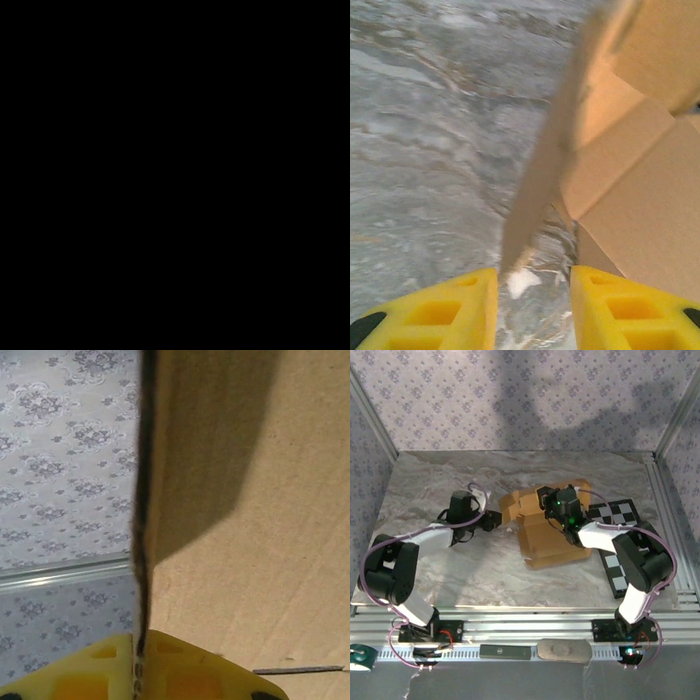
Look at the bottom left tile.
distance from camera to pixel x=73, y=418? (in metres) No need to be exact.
0.46 m
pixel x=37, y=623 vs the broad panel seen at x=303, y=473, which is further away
pixel x=37, y=623
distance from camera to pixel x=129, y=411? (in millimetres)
477 mm
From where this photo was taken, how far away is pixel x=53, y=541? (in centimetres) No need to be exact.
69 cm
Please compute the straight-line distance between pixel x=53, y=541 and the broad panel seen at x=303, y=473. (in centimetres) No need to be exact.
65 cm
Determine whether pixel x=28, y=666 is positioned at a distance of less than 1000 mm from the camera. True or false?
true
